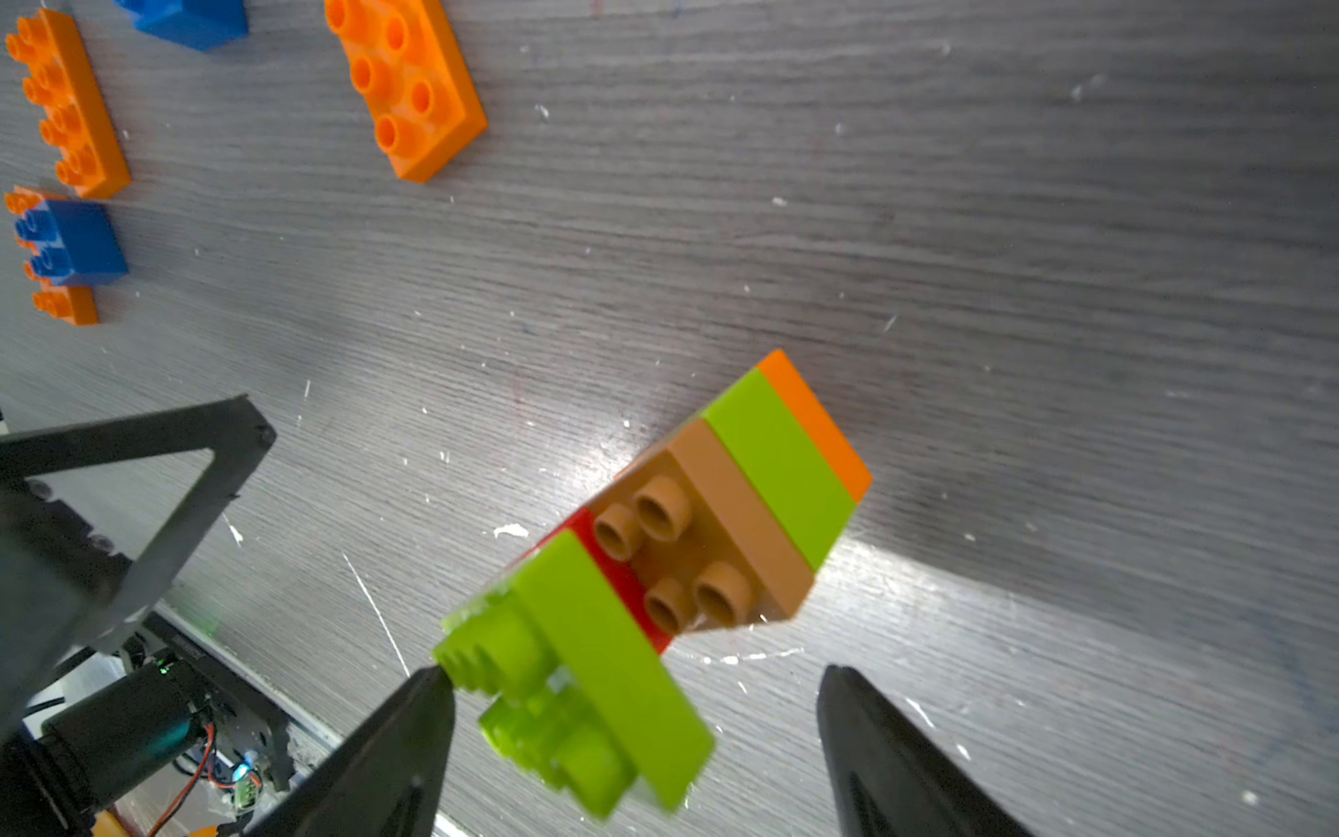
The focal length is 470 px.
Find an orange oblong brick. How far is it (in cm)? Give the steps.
Pixel: (406, 65)
Endpoints: (363, 96), (461, 56)
Apparent size = sqrt((461 - 363)^2 + (96 - 56)^2) = 106 px
True size: about 3.1 cm
Depth = focal length * true size / apparent size = 470 * 3.1 / 106 = 13.7 cm
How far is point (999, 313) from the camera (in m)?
0.097
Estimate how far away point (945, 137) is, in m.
0.093
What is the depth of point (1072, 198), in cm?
8.8
